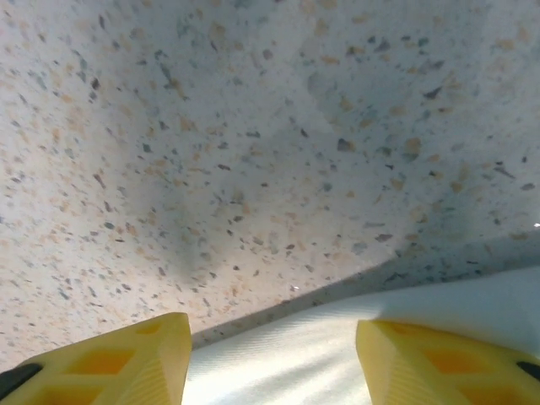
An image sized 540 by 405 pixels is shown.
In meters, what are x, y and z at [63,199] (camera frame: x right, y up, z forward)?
(-0.067, 0.002, 0.106)

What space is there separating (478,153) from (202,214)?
0.067 meters

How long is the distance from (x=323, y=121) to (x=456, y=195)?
3.2 centimetres

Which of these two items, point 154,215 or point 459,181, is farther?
point 154,215

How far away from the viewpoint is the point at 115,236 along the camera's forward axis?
10.6 cm

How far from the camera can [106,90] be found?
84mm

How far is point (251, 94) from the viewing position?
2.91 inches

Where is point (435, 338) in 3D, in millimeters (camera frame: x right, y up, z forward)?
(36, -29, 72)

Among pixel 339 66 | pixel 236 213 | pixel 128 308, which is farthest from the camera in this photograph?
pixel 128 308

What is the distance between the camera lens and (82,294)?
0.124m

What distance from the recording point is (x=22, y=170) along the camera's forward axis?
10.5 centimetres

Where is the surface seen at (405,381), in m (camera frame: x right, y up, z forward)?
(0.027, -0.035, 0.066)

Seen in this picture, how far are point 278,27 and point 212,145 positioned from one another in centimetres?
3.1

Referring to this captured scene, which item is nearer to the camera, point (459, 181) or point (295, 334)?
point (459, 181)

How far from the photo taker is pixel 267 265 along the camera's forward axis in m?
0.093

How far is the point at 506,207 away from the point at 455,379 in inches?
1.43

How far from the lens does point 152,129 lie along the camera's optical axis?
3.35 inches

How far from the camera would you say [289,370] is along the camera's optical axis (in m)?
0.103

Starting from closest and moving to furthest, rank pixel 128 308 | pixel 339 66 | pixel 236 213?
pixel 339 66 → pixel 236 213 → pixel 128 308

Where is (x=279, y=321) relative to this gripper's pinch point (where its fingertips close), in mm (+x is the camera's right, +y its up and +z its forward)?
(1, 0, 7)

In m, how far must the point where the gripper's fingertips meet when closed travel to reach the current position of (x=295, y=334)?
0.007

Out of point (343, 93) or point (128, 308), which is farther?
point (128, 308)

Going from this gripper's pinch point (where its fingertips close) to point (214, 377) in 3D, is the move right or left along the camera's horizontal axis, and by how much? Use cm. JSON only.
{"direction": "left", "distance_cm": 2.2}

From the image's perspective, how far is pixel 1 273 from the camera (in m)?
0.135

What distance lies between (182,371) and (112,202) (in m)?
0.053

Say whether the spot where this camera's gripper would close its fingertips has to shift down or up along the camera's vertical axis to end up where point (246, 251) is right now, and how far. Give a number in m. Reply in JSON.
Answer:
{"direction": "up", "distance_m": 0.022}

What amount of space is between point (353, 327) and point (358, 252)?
0.023m
